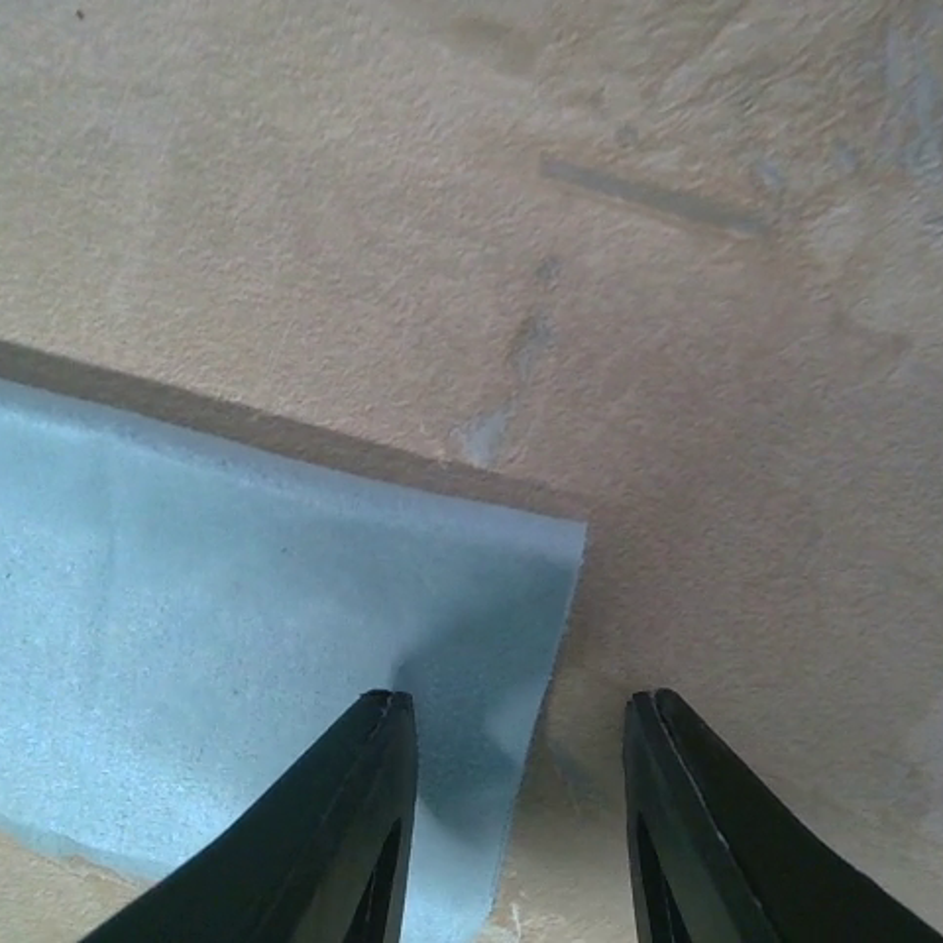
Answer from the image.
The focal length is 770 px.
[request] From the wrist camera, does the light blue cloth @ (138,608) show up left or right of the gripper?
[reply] left
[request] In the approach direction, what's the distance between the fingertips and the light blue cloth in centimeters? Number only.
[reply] 1.0
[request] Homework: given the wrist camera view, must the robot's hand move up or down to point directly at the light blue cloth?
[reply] up
